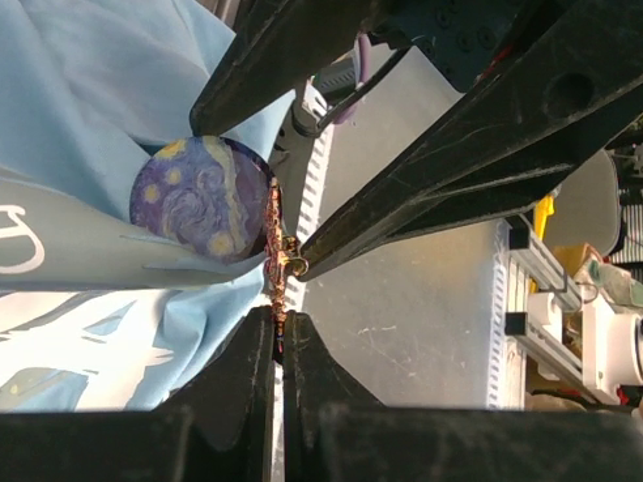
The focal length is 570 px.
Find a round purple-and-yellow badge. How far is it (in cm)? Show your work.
Location: (201, 200)
Edge pixels: (186, 246), (229, 138)
Size in pixels = √((229 − 186)² + (246 − 138)²) = 116 px
Real size ≈ 3.5 cm
Depth = focal length × real size / size in pixels = 570 × 3.5 / 116 = 17.2 cm
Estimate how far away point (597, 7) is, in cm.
10.1
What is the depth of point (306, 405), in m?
0.079
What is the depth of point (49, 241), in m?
0.137
